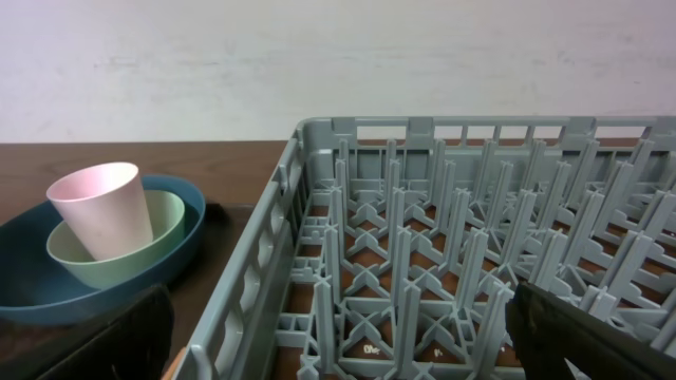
forward reach from the jaw tips to the pink cup ... 19 centimetres
the pink cup left or right of hand ... left
